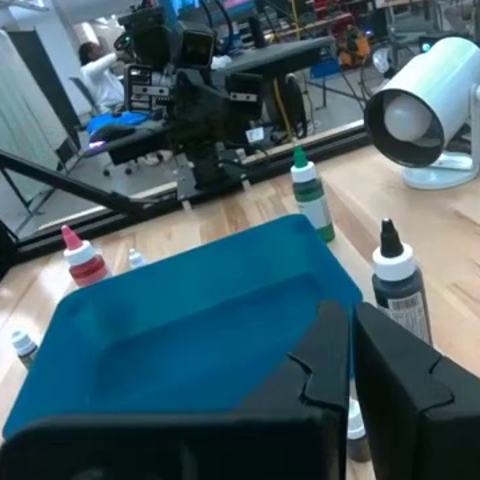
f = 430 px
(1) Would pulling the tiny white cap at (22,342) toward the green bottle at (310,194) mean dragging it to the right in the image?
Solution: Yes.
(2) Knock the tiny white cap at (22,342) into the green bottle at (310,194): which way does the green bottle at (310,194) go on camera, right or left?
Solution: Right.
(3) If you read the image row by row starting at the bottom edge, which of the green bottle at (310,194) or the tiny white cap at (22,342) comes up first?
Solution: The tiny white cap.
